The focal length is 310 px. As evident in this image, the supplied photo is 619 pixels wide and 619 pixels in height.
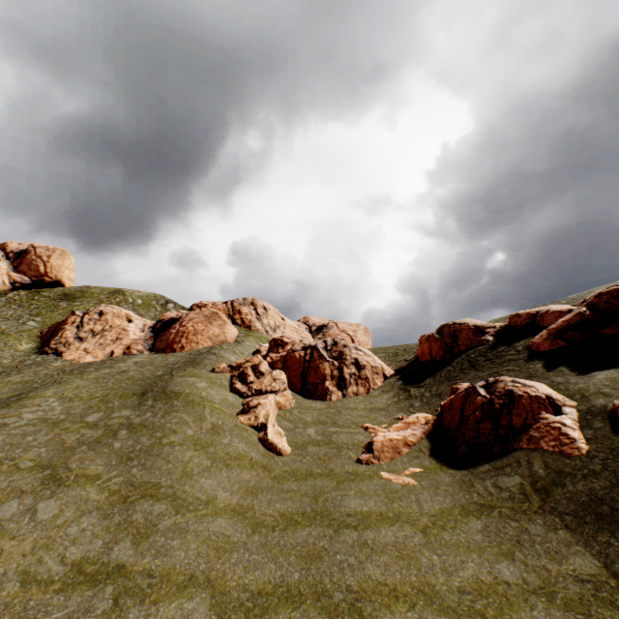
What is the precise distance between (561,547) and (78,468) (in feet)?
59.9

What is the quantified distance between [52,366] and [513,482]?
36.5 metres

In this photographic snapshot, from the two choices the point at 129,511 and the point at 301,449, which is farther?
the point at 301,449

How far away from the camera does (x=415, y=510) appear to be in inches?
467

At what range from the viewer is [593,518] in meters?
9.41

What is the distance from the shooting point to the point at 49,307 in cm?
4875

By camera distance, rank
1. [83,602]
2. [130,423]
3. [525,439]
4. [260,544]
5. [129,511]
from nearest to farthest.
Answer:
[83,602] < [260,544] < [129,511] < [525,439] < [130,423]

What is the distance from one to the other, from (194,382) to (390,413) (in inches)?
555

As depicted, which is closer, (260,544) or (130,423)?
(260,544)

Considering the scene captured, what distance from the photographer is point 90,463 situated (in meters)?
14.1

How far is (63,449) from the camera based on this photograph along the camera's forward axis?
49.0 ft

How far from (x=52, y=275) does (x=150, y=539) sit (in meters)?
68.5

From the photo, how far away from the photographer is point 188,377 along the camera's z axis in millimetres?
22766

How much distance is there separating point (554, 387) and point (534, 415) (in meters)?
2.91

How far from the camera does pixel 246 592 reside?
8875mm

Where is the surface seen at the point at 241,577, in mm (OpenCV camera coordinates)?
(-2060, 8110, 9352)

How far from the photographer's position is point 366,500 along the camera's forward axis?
12.6m

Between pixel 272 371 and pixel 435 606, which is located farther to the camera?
pixel 272 371

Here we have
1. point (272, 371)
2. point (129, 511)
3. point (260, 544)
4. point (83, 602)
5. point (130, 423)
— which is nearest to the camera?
point (83, 602)

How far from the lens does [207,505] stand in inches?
485

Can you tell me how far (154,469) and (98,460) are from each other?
276 centimetres

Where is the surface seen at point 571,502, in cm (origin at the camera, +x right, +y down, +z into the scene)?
(860, 634, 1017)

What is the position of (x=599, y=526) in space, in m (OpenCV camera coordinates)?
(8.56, 6.42, 9.15)
